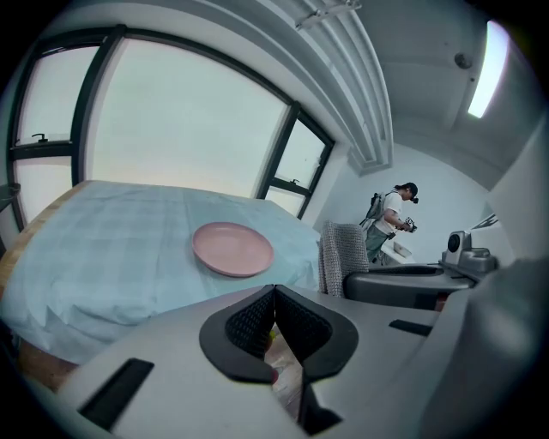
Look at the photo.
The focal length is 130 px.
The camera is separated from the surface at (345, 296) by 3.9 in.
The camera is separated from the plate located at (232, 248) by 15.7 in.
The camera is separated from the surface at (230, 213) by 24.6 in.
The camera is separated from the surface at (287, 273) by 15.5 in.
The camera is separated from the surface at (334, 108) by 40.6 in.
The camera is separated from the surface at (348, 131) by 52.7 in.
